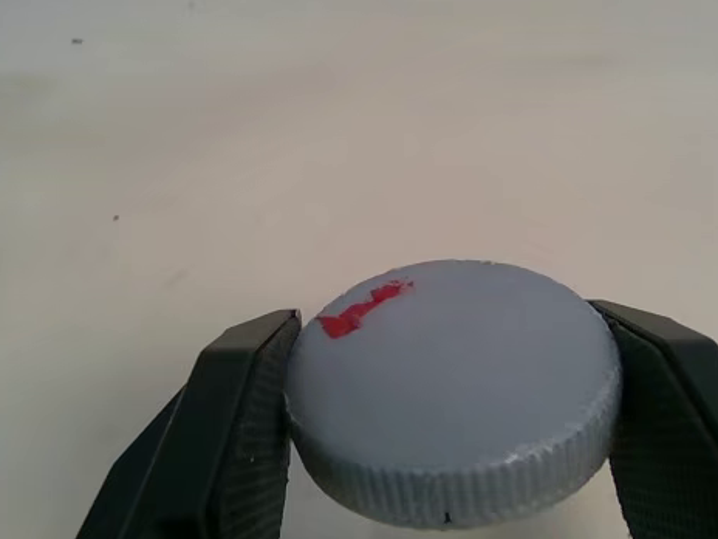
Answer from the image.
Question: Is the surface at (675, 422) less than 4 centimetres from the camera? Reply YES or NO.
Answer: NO

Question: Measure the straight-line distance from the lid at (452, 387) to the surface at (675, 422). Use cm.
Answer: about 2.6 centimetres

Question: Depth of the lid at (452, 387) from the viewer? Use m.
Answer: about 0.076 metres

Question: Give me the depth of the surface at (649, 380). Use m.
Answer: about 0.073 metres

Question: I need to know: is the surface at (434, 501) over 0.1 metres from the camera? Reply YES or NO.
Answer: NO

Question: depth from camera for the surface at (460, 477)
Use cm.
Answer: about 6.6 centimetres

